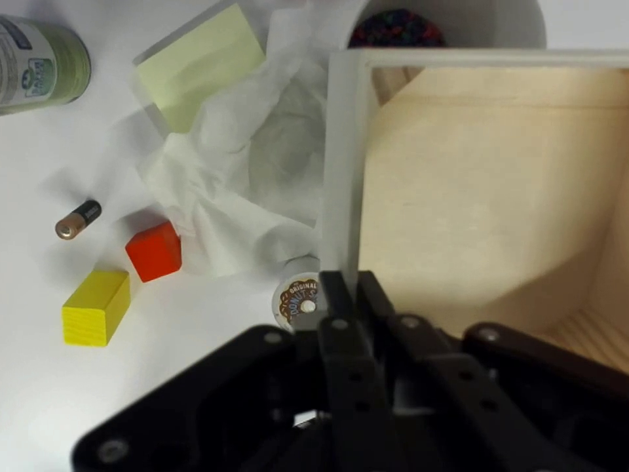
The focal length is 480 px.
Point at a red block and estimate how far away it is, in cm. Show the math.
Position in the image: (155, 252)
Opposite edges: (132, 263), (180, 242)
Apparent span = √((180 − 132)² + (263 − 242)²) = 52 px
Real span ≈ 3.5 cm
Depth = focal length × real span / apparent span = 480 × 3.5 / 52 = 32.3 cm
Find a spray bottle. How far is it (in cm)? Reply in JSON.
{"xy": [10, 62], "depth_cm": 21.2}
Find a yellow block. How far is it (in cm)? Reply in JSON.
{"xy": [96, 308], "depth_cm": 30.2}
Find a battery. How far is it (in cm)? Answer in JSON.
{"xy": [78, 219], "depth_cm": 30.3}
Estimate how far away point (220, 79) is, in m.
0.300
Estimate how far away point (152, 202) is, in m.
0.338
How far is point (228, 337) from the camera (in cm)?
37.9
